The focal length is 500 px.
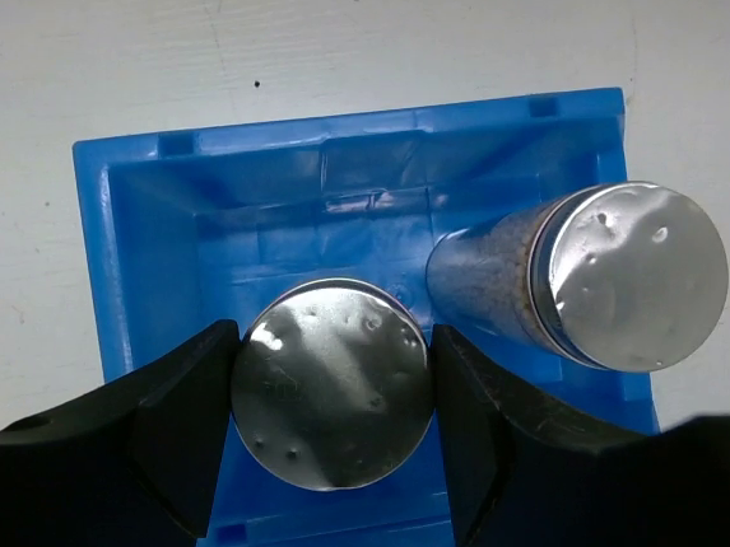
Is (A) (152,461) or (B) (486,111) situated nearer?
(A) (152,461)

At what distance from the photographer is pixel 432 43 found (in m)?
0.30

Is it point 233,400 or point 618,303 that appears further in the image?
point 618,303

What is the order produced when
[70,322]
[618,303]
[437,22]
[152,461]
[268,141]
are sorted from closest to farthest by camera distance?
[152,461] → [618,303] → [268,141] → [70,322] → [437,22]

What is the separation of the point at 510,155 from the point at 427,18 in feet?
0.38

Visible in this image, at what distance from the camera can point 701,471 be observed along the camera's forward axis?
0.104ft

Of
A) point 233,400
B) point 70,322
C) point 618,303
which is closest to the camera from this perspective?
point 233,400

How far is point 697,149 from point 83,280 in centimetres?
37.6

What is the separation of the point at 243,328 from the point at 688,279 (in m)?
0.22

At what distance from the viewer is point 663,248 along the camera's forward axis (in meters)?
0.15

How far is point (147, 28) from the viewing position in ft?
0.93

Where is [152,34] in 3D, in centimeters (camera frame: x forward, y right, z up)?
(28.3, -12.2, 13.7)

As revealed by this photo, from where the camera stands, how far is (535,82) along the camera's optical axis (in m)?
0.30

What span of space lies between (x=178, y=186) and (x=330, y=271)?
0.10m

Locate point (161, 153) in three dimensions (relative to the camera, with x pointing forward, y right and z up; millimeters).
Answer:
(178, -74, 43)

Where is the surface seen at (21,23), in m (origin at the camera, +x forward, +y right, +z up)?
(0.276, -0.195, 0.142)

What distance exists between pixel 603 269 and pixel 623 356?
2.6 centimetres

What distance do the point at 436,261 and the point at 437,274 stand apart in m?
0.01

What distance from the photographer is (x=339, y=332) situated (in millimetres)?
140

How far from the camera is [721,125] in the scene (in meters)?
0.31

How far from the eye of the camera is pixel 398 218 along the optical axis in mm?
293

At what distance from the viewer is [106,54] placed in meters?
0.28

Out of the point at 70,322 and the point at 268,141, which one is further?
the point at 70,322
